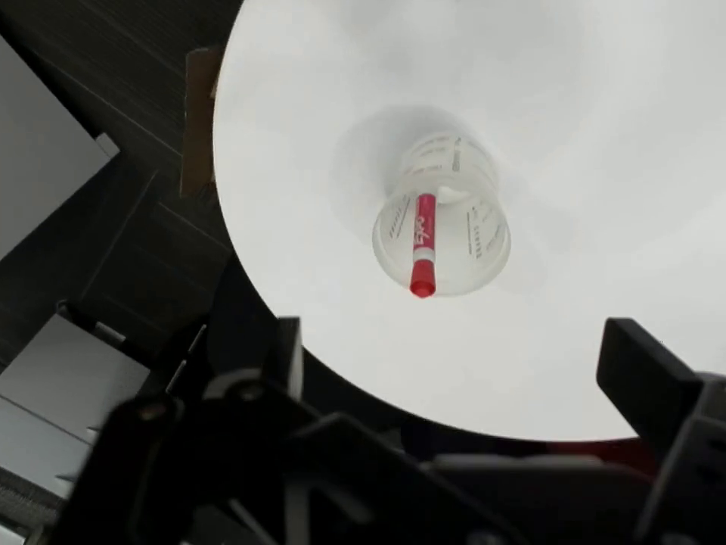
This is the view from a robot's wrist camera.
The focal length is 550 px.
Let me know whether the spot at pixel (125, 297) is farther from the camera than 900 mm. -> yep
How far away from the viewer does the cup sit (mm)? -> 426 mm
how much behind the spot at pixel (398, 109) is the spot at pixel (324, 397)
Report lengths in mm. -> 624 mm
